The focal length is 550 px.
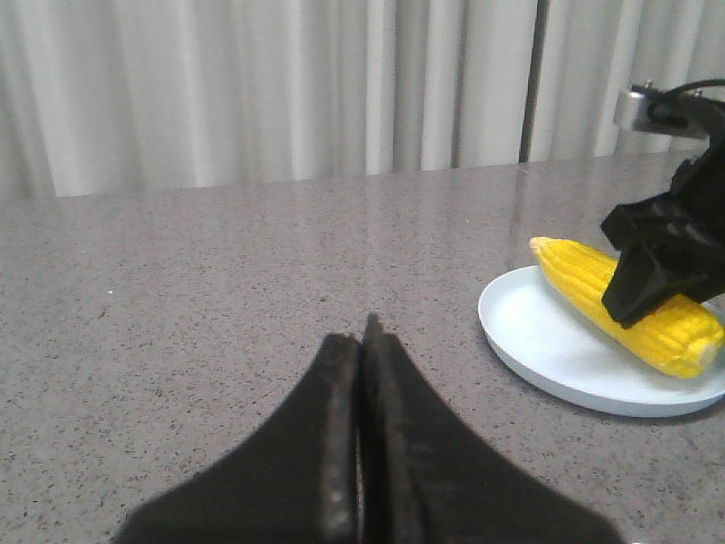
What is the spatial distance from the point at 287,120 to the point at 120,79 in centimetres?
21.2

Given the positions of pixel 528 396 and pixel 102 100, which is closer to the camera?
pixel 528 396

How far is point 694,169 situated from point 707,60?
2.287 ft

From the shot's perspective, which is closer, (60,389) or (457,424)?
(457,424)

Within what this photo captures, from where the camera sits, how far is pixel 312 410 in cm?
8.5

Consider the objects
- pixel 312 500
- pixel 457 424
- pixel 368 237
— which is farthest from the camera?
pixel 368 237

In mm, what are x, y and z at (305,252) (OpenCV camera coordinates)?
(-59, 5, 567)

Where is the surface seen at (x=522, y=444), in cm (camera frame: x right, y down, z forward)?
(9.4, 11.7, 33.0)

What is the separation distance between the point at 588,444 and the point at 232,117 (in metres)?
0.59

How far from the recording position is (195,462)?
317 millimetres

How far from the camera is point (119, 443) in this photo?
331mm

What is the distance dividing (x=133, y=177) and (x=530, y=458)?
62.7 centimetres

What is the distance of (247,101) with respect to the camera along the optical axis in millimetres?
748

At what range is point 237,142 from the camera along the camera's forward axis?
762mm

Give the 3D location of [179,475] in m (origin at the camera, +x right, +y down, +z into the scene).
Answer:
(-0.101, 0.126, 0.309)

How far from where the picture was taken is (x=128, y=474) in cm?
31.0

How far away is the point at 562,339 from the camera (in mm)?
420

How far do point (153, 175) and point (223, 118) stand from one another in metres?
0.12

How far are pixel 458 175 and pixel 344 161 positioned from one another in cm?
16.6

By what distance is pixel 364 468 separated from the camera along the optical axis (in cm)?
10.2

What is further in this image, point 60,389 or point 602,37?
point 602,37

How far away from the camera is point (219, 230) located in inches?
24.33

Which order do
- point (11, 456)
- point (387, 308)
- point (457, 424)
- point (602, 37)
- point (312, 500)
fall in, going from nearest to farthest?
1. point (312, 500)
2. point (457, 424)
3. point (11, 456)
4. point (387, 308)
5. point (602, 37)
